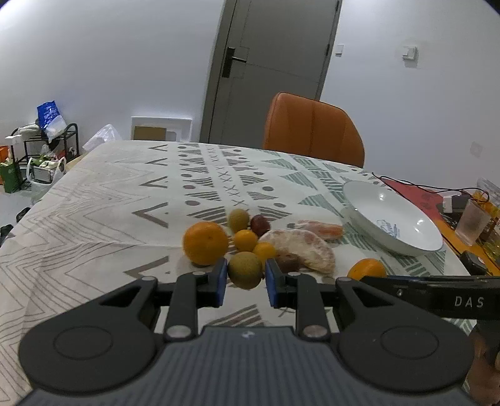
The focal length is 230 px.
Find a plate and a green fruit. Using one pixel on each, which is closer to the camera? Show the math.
Plate: at (382, 213), depth ≈ 38.3 cm
Green fruit: at (238, 219), depth ≈ 26.1 cm
Compare the depths: 26.1 < 38.3
Closer: green fruit
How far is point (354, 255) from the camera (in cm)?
26.8
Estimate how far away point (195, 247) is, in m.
0.198
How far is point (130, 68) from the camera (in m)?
1.260
